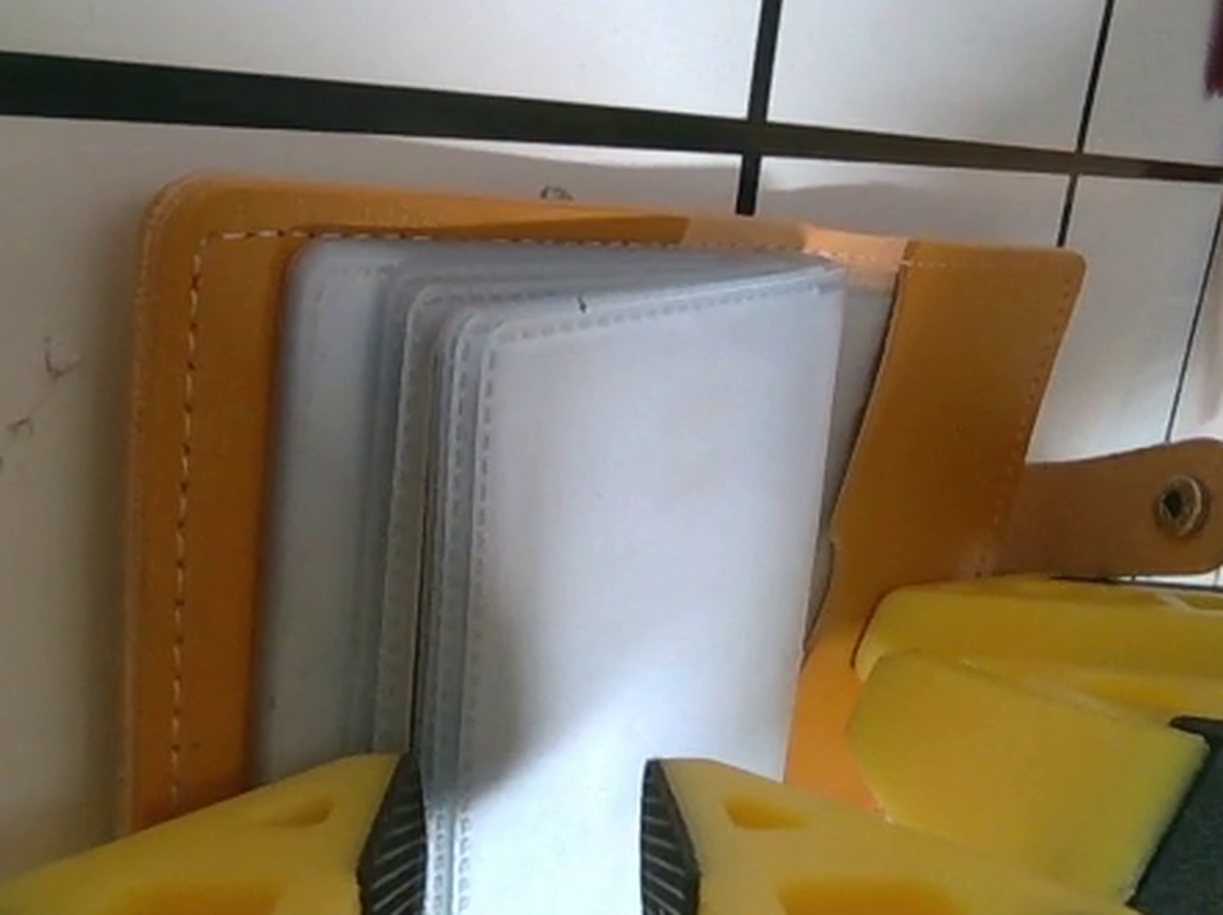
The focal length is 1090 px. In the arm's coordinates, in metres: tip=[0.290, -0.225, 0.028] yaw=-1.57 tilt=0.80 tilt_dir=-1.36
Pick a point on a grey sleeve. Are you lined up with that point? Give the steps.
Grey sleeve: pixel (619, 517)
Spot straight below the gripper: (518, 796)
Error right in the picture: about 0.013 m
Error up in the picture: about 0.022 m
Picture right, in the arm's axes = (cos(yaw), sin(yaw)) = (cos(-1.57), sin(-1.57)) = (0.001, -1.000)
Picture up, in the arm's axes = (-sin(yaw), cos(yaw)) = (1.000, 0.001)
Move = error right * picture right + error up * picture up = 0.013 * (0.001, -1.000) + 0.022 * (1.000, 0.001) = (0.022, -0.013) m
Target = tip + move = (0.290, -0.225) + (0.022, -0.013) = (0.312, -0.238) m
Distance to move = sqrt(0.022^2 + (-0.013)^2) = 0.026 m
Lined up (within 0.02 m)? 0.026 >= 0.02, so no
